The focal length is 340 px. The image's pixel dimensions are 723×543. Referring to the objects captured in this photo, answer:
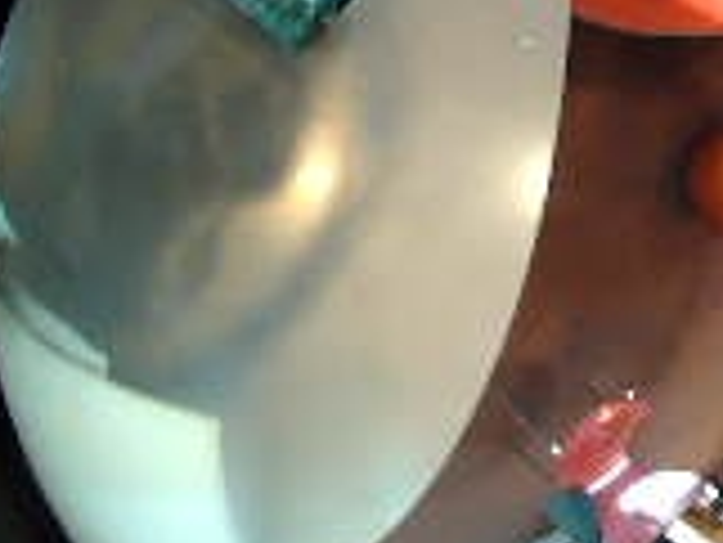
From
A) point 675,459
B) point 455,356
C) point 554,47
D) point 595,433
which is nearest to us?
point 554,47

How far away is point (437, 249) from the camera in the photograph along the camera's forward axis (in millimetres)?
173

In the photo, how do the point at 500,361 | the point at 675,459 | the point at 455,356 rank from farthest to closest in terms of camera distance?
the point at 675,459 → the point at 500,361 → the point at 455,356

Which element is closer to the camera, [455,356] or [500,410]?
[455,356]

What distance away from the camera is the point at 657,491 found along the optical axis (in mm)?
828

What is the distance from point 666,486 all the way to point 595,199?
3.861ft

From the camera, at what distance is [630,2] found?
48.1cm

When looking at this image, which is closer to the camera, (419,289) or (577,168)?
(419,289)

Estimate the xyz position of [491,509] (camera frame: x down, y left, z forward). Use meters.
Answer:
(1.417, -0.546, 1.764)

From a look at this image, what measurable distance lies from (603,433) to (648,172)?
1058 millimetres

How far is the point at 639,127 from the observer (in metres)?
0.865

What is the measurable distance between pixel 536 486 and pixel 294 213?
7.593 ft

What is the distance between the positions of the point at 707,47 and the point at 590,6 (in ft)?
2.778

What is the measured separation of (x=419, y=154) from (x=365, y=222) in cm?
3.9

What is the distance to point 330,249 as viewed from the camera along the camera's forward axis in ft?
0.551

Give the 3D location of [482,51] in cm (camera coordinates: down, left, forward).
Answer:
(-9.9, -4.4, 13.0)

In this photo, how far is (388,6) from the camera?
0.403ft

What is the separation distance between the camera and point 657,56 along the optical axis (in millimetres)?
732

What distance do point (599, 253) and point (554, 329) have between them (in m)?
0.374

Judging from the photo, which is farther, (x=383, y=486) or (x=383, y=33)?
(x=383, y=486)

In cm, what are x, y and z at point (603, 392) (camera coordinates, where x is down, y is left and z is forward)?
(74.3, -120.4, 151.0)

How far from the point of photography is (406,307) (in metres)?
0.185

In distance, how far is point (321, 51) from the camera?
0.131m
